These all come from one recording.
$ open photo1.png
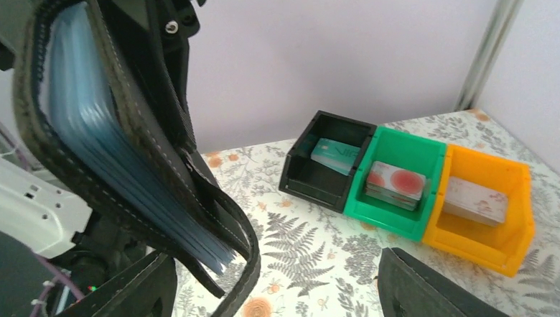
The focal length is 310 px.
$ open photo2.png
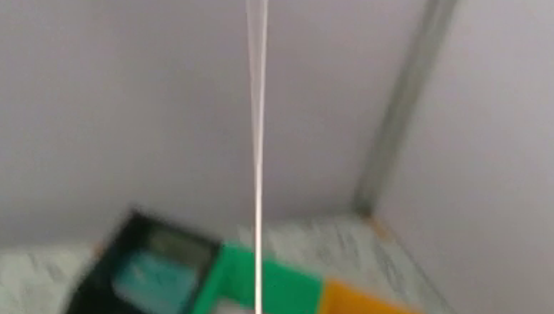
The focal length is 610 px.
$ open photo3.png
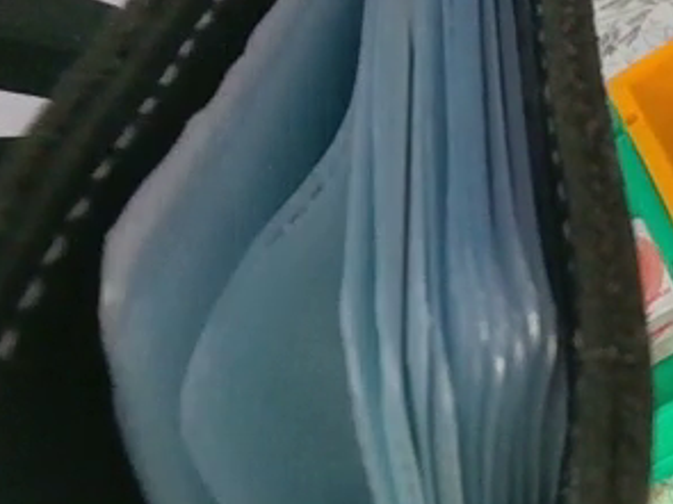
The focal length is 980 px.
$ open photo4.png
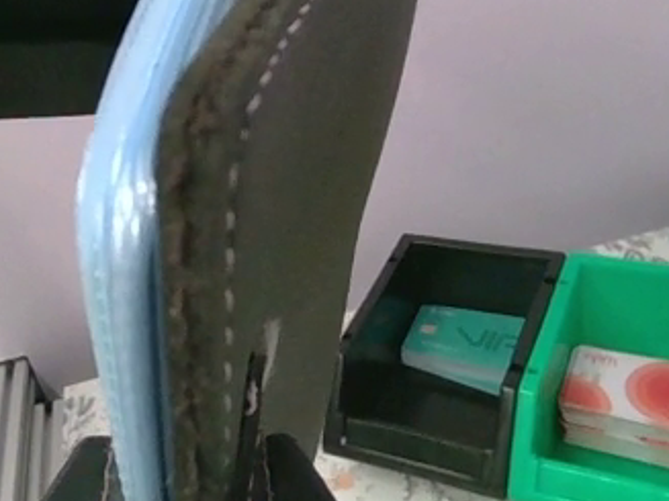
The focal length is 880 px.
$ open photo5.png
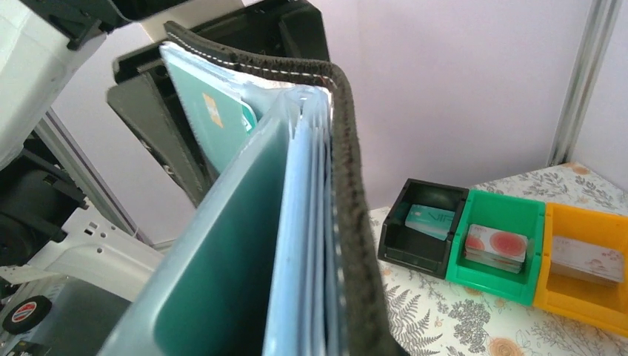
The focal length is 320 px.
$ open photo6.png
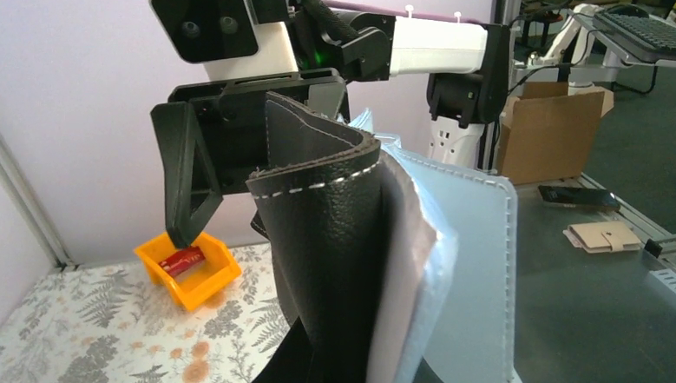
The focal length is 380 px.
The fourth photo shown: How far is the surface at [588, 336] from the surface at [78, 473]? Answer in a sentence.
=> A string stretched from the surface at [588, 336] to the surface at [78, 473] would measure 61.6 cm.
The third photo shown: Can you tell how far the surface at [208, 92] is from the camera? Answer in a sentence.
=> Along the camera's viewing axis, the surface at [208, 92] is 7.8 cm out.
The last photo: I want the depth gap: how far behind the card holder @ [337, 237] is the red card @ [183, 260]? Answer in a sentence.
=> Compared with the card holder @ [337, 237], the red card @ [183, 260] is farther from the lens by 71.5 cm.
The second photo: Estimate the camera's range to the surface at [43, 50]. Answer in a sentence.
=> The surface at [43, 50] appears at a camera distance of 63.7 cm.
